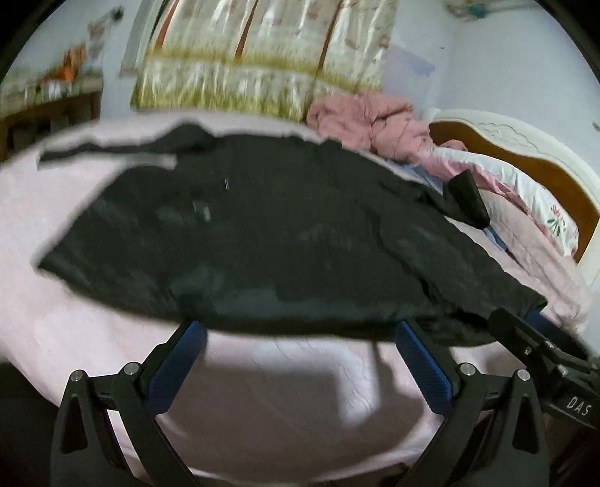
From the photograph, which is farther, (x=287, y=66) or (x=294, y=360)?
(x=287, y=66)

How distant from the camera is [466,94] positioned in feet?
3.051

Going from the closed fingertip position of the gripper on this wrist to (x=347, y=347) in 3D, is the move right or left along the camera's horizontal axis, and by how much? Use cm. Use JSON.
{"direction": "right", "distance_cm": 3.2}

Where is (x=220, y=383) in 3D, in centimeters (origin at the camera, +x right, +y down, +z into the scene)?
(-4.3, 7.1, 10.5)

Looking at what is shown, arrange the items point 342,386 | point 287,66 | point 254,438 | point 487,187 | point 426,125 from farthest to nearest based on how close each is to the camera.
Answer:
point 287,66, point 426,125, point 487,187, point 342,386, point 254,438

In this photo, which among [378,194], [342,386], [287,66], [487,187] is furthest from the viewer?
[287,66]

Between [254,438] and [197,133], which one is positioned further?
[197,133]

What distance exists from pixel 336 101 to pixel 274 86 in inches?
15.01

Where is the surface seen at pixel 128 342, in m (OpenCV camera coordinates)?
(-0.104, 0.054, 0.103)

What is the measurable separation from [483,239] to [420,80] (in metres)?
1.444

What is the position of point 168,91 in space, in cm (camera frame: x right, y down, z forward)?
(-78.4, -96.6, 95.8)

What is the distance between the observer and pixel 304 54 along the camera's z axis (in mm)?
958

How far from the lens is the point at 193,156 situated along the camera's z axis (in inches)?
12.69

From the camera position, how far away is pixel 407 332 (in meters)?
0.098

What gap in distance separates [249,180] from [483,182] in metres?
0.674

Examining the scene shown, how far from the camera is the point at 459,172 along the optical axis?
603 millimetres

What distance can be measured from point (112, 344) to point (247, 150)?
1.306 ft

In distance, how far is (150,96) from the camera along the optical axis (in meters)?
0.916

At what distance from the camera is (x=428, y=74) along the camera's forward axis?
1092 millimetres

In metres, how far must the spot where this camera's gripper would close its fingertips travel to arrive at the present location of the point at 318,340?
0.029

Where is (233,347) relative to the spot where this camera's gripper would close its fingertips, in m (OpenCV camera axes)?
(-0.039, 0.022, -0.005)

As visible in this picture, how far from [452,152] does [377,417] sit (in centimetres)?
86.5

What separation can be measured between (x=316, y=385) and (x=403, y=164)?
1.045 meters

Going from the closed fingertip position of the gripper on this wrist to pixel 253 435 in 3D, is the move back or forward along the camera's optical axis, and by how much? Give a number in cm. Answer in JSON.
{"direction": "back", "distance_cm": 4.4}

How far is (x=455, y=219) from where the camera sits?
1.562 feet

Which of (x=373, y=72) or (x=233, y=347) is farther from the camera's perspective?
(x=373, y=72)

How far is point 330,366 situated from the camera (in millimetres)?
129
